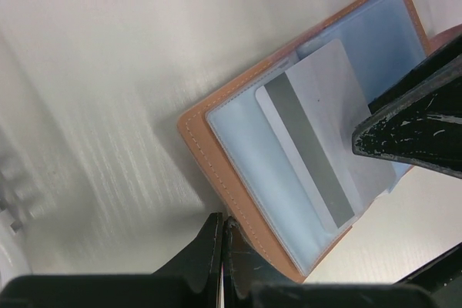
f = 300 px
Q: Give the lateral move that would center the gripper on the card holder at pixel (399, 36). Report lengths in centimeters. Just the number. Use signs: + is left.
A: -9.8
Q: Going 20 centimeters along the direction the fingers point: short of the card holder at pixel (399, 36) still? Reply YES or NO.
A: NO
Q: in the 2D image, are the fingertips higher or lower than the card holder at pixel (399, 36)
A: lower
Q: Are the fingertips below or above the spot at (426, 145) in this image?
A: below
